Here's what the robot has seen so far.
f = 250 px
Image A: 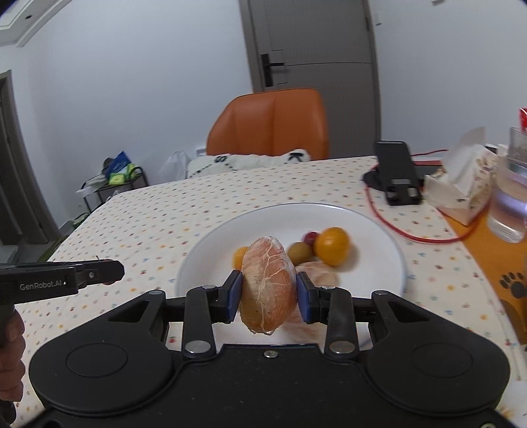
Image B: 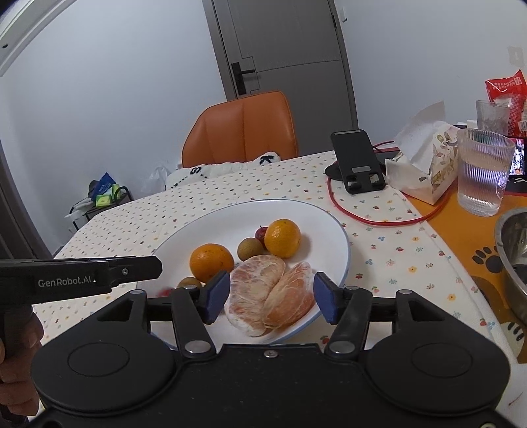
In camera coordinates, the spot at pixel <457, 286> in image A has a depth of 7.3 inches.
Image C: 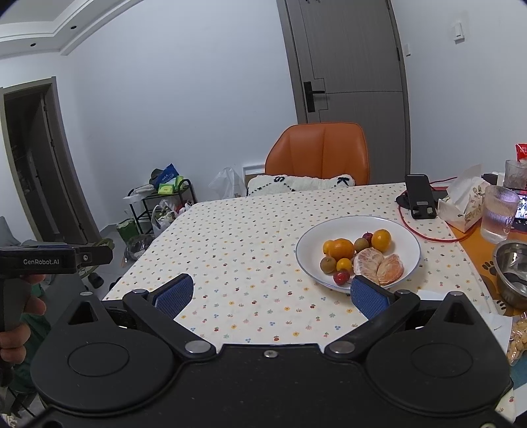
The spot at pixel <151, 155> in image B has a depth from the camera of 66.9 inches.
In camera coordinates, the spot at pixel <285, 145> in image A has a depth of 31.8 inches.
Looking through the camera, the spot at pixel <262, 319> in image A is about 4.5 inches away.
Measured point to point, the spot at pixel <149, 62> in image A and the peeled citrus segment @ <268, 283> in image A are 76.1 inches apart.
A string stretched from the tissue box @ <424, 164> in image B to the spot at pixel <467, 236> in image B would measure 4.2 inches.
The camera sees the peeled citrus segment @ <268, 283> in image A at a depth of 4.8 inches.
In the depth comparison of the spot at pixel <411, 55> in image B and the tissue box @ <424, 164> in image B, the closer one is the tissue box @ <424, 164> in image B.
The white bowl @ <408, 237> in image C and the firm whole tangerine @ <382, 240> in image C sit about 1.9 inches from each other.
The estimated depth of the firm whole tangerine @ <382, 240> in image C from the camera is 15.2 inches.
